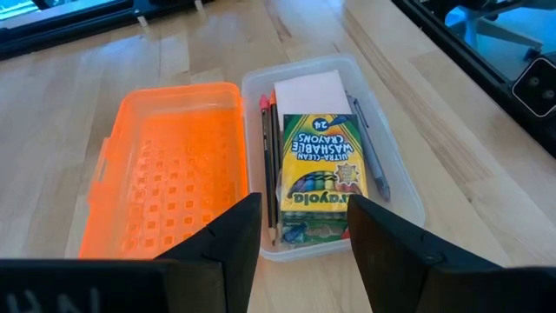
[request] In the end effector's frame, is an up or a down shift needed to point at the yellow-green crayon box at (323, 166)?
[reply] Down.
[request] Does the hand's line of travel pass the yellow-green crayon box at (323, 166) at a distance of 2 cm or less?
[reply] No.
